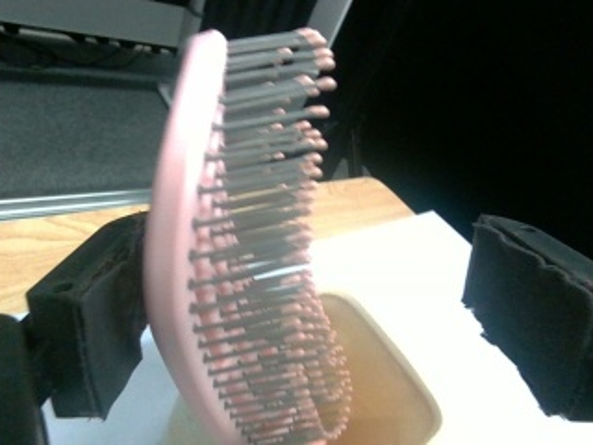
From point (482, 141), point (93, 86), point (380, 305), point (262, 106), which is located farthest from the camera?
point (93, 86)

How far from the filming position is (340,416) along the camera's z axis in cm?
12.0

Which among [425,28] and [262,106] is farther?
[425,28]

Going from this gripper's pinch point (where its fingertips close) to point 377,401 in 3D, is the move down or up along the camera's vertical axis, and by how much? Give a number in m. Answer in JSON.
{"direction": "down", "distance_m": 0.075}

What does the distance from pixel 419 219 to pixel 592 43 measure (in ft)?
2.57

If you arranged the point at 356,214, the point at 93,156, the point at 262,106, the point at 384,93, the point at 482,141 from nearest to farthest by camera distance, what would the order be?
the point at 262,106 → the point at 356,214 → the point at 482,141 → the point at 93,156 → the point at 384,93

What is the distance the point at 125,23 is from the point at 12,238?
135.8 centimetres

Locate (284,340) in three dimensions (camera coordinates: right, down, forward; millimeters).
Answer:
(-2, 21, 72)

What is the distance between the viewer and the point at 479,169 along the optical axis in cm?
116.1

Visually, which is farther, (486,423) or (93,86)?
(93,86)

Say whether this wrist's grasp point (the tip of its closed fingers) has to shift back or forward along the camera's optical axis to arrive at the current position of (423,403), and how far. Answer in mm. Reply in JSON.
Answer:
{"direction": "forward", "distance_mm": 52}

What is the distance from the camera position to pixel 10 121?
3.990 ft

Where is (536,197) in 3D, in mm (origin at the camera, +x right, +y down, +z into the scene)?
(614, -64, 1055)

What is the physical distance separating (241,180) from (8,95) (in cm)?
162.7

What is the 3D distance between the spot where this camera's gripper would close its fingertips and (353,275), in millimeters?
268

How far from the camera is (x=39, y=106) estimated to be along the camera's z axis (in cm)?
132.3

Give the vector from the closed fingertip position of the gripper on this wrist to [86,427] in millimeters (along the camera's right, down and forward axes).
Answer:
(-112, 98, 87)

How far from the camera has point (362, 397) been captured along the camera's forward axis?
0.19 metres

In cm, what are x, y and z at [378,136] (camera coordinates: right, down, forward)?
(28.4, -29.9, 141.0)

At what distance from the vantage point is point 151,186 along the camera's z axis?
126.7 centimetres

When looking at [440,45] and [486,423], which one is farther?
[440,45]

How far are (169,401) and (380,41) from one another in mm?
1258

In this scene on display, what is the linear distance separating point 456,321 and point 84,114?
1.43m

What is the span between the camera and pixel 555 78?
99.2 centimetres

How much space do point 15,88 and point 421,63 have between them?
4.446ft

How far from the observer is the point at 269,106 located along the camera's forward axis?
6.2cm

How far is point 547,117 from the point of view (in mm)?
1016
